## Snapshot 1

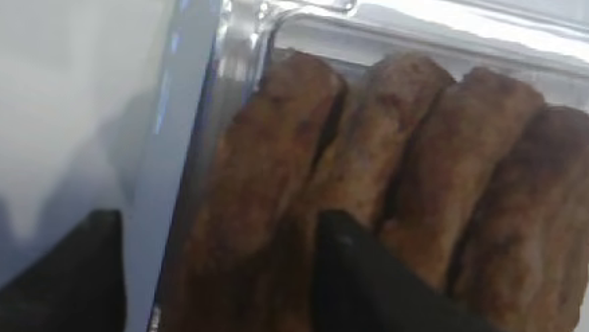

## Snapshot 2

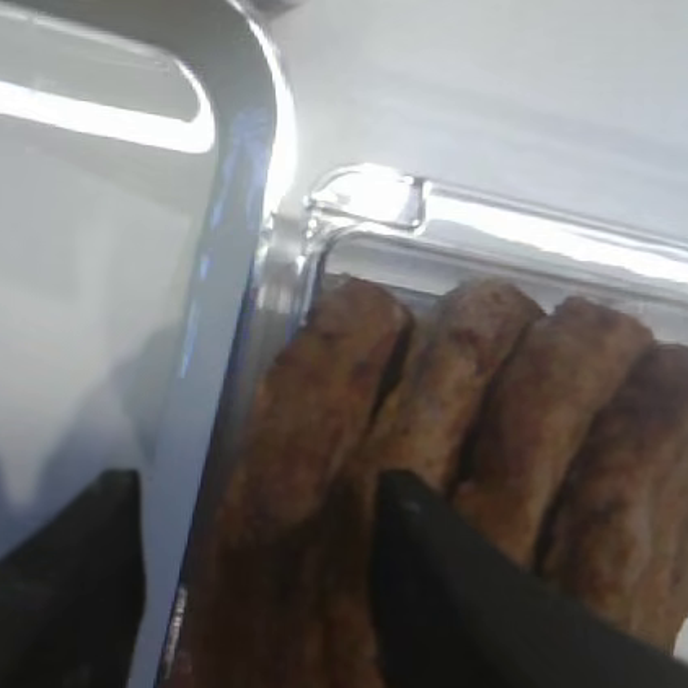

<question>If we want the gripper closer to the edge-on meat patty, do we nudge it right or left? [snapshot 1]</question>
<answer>right</answer>
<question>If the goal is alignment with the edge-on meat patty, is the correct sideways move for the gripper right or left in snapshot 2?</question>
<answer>right</answer>
